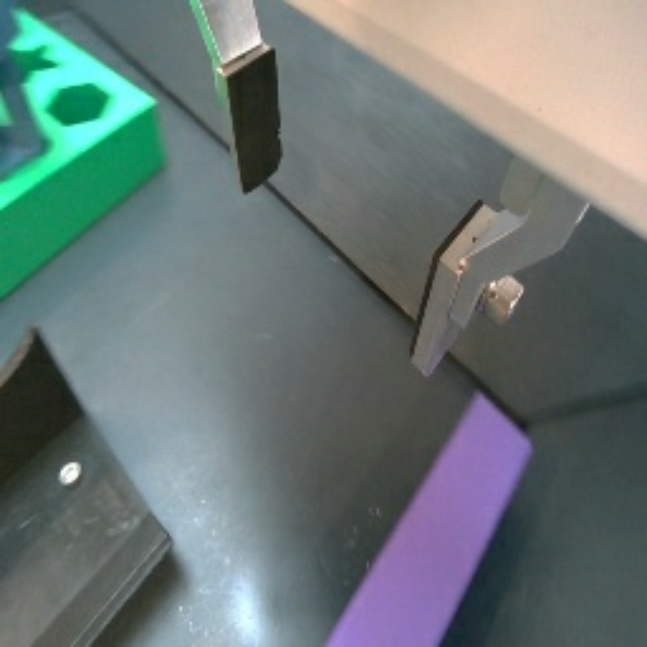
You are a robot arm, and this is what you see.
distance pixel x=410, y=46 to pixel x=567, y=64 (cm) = 2.8
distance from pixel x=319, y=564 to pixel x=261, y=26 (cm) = 35.4
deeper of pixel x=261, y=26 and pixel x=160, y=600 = pixel x=261, y=26
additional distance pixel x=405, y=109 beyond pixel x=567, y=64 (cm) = 24.8
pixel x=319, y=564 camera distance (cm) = 23.0
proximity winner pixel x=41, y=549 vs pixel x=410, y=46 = pixel x=410, y=46
